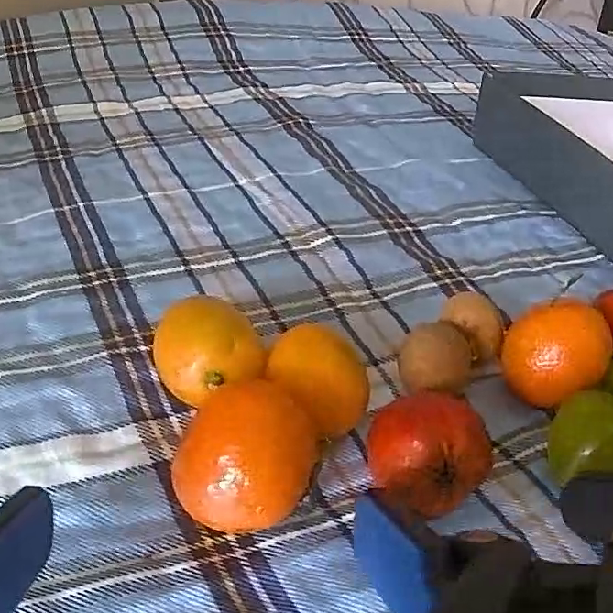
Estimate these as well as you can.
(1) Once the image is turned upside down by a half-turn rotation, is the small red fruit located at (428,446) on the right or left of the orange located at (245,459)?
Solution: Left
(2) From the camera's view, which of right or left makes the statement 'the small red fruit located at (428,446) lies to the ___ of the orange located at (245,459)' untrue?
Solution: Left
